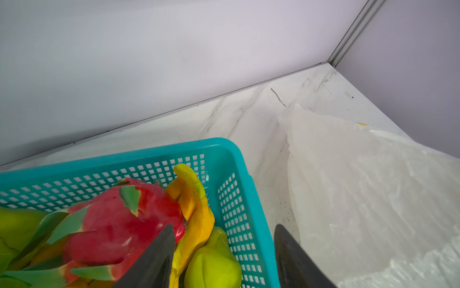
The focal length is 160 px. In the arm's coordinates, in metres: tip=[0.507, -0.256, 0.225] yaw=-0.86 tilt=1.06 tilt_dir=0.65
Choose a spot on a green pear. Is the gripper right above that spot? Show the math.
Green pear: at (214, 268)
Going straight down, the gripper lands at: (212, 247)
Offset right in the picture ≈ 0.003 m
Offset up in the picture ≈ -0.020 m
Picture right, in the arm's axes = (cos(yaw), sin(yaw)) = (cos(-0.86), sin(-0.86)) = (0.652, -0.758)
Picture up, in the arm's axes = (-sin(yaw), cos(yaw)) = (0.758, 0.652)
Move = offset right × picture right + offset up × picture up = 0.003 × (0.652, -0.758) + (-0.020) × (0.758, 0.652) = (-0.013, -0.015) m
New position = tip + move = (0.507, -0.256) + (-0.013, -0.015) = (0.494, -0.271) m
Length of the move = √((-0.013)² + (-0.015)²) = 0.01985 m
Lined up (within 0.02 m)? 0.01985 < 0.02, so yes
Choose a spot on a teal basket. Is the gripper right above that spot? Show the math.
Teal basket: at (47, 188)
Going straight down, the gripper lands at: (212, 247)
Offset right in the picture ≈ -0.209 m
Offset up in the picture ≈ 0.059 m
Picture right, in the arm's axes = (cos(yaw), sin(yaw)) = (cos(-0.86), sin(-0.86)) = (0.652, -0.758)
Picture up, in the arm's axes = (-sin(yaw), cos(yaw)) = (0.758, 0.652)
Move = offset right × picture right + offset up × picture up = -0.209 × (0.652, -0.758) + 0.059 × (0.758, 0.652) = (-0.092, 0.197) m
New position = tip + move = (0.507, -0.256) + (-0.092, 0.197) = (0.415, -0.059) m
Length of the move = √((-0.092)² + 0.197²) = 0.217 m
Lined up (within 0.02 m)? 0.217 ≥ 0.02, so no
